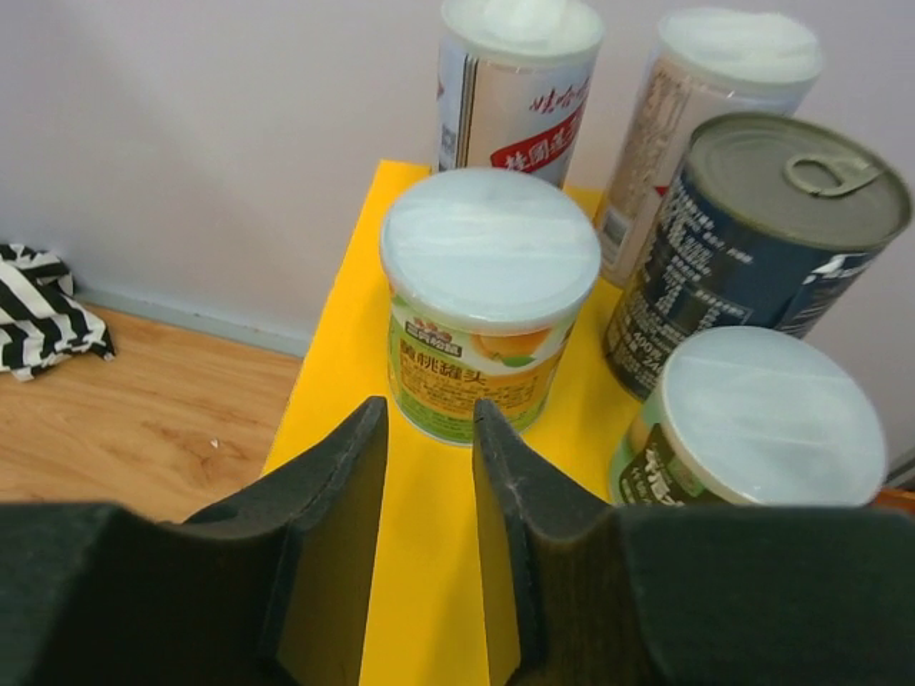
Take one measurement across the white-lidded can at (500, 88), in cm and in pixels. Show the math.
Physical size: about 6.2 cm
Edges: (437, 85), (586, 93)
Size in pixels = sqrt((586 - 437)^2 + (93 - 85)^2) = 149 px
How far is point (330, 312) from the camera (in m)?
0.274
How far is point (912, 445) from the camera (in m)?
0.574
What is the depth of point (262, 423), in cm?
62.1
